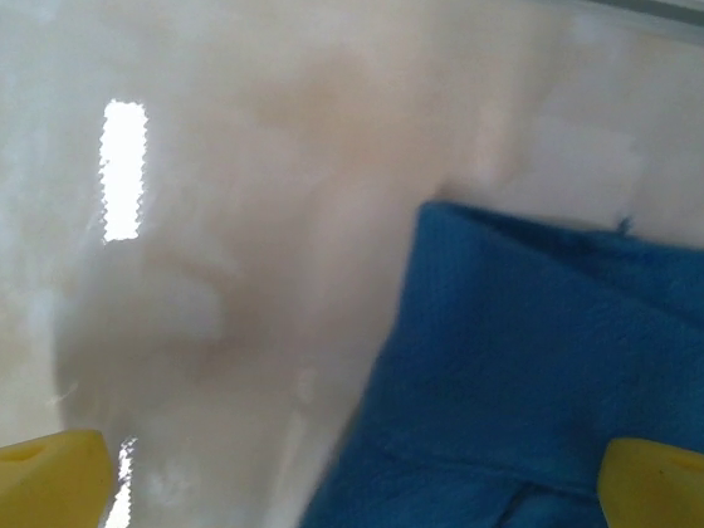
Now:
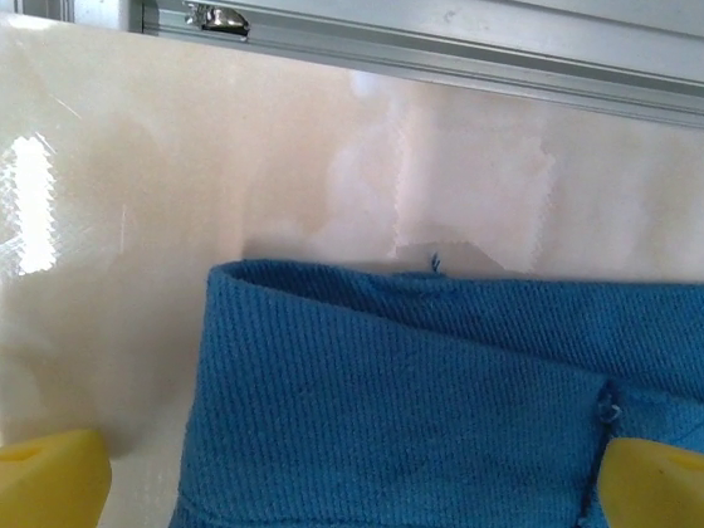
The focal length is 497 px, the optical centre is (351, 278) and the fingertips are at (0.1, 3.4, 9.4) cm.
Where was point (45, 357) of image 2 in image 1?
[233, 280]
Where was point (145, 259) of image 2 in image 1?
[344, 190]
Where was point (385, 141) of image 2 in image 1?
[596, 92]
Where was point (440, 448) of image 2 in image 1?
[613, 408]
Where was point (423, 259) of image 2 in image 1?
[609, 221]
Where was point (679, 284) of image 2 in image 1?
out of view
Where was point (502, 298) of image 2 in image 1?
[693, 269]
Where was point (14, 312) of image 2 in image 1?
[211, 233]
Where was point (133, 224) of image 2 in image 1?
[339, 154]
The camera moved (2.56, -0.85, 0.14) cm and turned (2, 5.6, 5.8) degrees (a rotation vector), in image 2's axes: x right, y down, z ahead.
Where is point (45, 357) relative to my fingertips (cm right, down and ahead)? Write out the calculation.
Same point in image 1: (233, 280)
Lens distortion: small
With the camera's turn undone = (233, 280) rotated by (-2, -5.6, -5.8) degrees = (182, 312)
Parallax in x = 182 − 45 = 137 px
Pixels from centre = 182 − 351 = -169 px
Depth = (focal length × move right − pixels from centre × move ahead) / parallax = (497 × 2.56 − (-169) × 0.14) / 137 = (1272.32 − (-23.66)) / 137 = 1295.98 / 137 = 9.5 cm
Right of the camera = (x − centre x) × depth / focal length = (45 − 351) × 9.5 / 497 = -5.8 cm
Down from the camera = (y − centre y) × depth / focal length = (357 − 278) × 9.5 / 497 = 1.5 cm
From the fingertips = (right, down, depth) − fingertips = (-5.8, 1.5, 9.5) − (0.1, 3.4, 9.4) = (-5.9, -1.9, 0.1) cm
Would closing now pinch that exact spot? no
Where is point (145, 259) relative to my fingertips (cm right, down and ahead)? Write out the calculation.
Same point in image 1: (344, 190)
Lens distortion: small
With the camera's turn undone = (344, 190) rotated by (-2, -5.6, -5.8) degrees = (287, 211)
Parallax in x = 287 − 145 = 142 px
Pixels from centre = 287 − 351 = -64 px
Depth = (focal length × move right − pixels from centre × move ahead) / parallax = (497 × 2.56 − (-64) × 0.14) / 142 = (1272.32 − (-8.96)) / 142 = 1281.28 / 142 = 9.0 cm
Right of the camera = (x − centre x) × depth / focal length = (145 − 351) × 9.0 / 497 = -3.7 cm
Down from the camera = (y − centre y) × depth / focal length = (259 − 278) × 9.0 / 497 = -0.3 cm
From the fingertips = (right, down, depth) − fingertips = (-3.7, -0.3, 9.0) − (0.1, 3.4, 9.4) = (-3.8, -3.7, -0.4) cm
Would closing now pinch that exact spot? no
